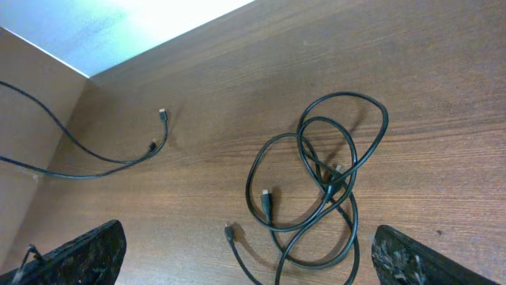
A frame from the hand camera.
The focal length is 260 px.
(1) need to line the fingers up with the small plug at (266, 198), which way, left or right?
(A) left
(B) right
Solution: B
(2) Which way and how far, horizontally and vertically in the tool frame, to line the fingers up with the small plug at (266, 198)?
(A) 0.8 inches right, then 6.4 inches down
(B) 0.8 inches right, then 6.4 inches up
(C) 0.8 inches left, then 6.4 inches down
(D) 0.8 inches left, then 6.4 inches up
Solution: A
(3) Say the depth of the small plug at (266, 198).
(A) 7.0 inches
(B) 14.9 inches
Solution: B
